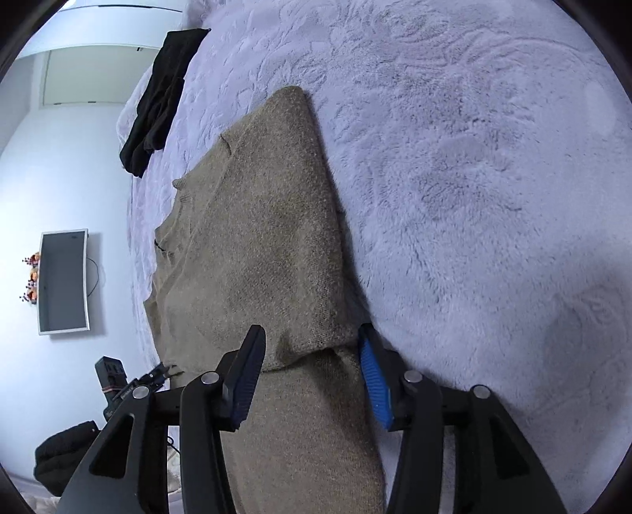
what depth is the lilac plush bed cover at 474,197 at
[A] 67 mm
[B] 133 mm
[A]
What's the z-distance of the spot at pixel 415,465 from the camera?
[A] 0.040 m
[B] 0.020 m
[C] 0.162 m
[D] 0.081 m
[A]
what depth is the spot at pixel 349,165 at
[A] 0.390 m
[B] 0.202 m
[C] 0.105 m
[C]
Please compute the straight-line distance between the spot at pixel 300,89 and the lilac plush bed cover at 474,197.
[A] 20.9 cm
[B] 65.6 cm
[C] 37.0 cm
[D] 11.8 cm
[D]
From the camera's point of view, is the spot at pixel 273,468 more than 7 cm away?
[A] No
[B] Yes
[B]
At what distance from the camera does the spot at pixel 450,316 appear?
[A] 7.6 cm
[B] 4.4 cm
[A]
